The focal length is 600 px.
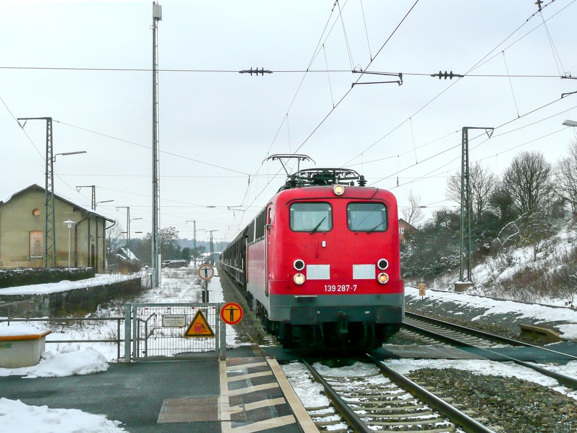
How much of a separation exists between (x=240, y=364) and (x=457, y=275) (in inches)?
1260

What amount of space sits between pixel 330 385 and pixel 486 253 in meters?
37.0

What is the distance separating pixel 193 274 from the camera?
59.7 metres

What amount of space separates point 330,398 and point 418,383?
1.57 meters

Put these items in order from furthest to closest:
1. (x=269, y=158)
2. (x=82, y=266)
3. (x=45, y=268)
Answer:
(x=82, y=266) → (x=45, y=268) → (x=269, y=158)

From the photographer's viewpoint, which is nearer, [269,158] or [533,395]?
[533,395]

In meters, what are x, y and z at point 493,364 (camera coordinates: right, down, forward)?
(3.64, 2.62, 10.60)

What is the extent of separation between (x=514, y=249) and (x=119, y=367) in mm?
34221

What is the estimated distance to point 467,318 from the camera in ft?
67.1

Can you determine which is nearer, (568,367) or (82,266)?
(568,367)

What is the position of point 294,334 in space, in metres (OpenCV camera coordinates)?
(0.12, 2.19, 11.12)

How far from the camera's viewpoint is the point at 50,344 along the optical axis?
14030mm

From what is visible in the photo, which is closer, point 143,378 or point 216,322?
point 143,378

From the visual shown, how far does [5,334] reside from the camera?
31.8 feet

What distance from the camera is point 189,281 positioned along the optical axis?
48.1 meters

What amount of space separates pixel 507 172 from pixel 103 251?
113 feet

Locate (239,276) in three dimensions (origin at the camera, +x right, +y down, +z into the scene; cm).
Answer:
(-236, 290, 2901)

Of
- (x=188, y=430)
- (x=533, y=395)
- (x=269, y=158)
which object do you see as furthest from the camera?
(x=269, y=158)

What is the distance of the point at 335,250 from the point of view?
11.1m

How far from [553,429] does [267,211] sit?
23.5 ft

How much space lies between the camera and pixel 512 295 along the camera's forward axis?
2689 centimetres

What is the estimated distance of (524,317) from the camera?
17.7 m

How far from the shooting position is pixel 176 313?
38.0 feet
